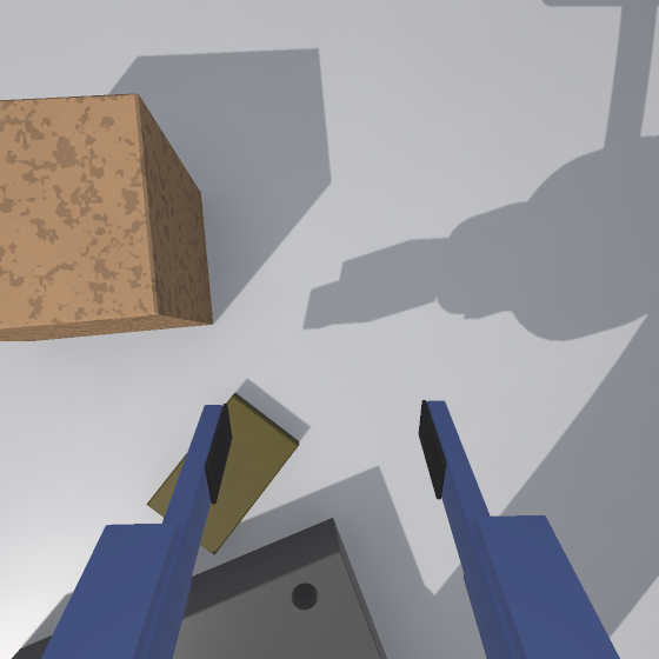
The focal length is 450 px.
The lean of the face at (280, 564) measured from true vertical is 0 degrees.
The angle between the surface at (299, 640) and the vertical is 90 degrees.
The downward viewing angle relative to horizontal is 85 degrees.
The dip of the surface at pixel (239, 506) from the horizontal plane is 1 degree.
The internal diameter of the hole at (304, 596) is 0.4 inches.
